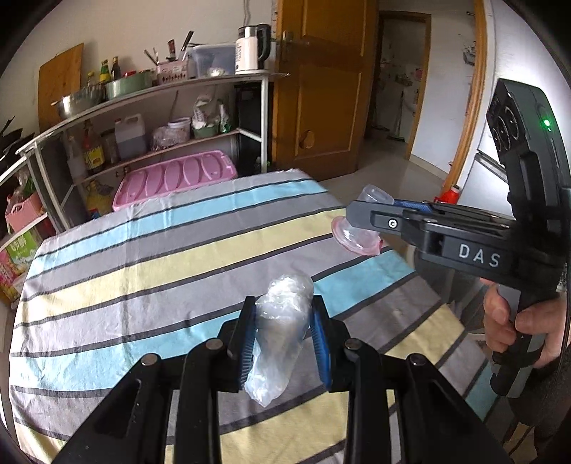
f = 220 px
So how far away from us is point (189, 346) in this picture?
Roughly 17 centimetres
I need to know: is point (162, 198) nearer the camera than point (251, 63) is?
Yes
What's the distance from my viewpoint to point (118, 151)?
Roughly 80 centimetres
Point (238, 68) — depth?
Roughly 67 centimetres
